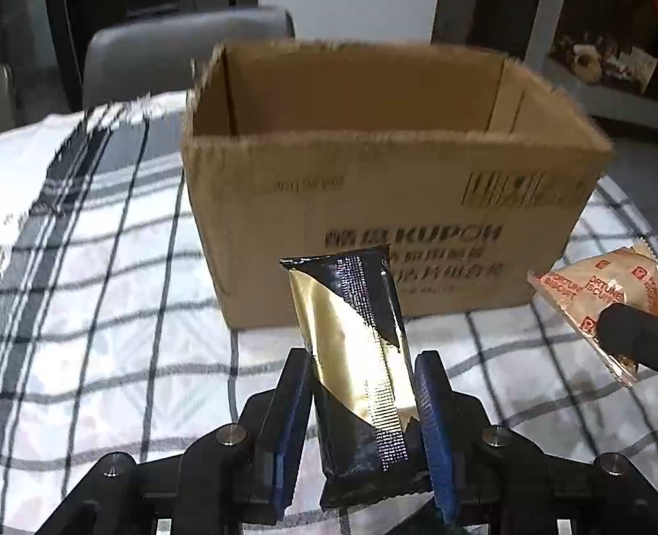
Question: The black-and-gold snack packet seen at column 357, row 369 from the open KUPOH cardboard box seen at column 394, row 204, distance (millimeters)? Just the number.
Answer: 103

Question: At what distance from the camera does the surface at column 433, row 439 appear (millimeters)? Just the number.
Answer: 84

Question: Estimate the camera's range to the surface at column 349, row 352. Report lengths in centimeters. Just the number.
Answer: 12.1

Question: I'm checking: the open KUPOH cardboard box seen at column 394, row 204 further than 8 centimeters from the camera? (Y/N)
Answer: Y

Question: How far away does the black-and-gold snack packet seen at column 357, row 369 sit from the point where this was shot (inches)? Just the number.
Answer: 4.6

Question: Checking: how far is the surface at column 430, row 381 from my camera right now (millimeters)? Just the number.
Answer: 97

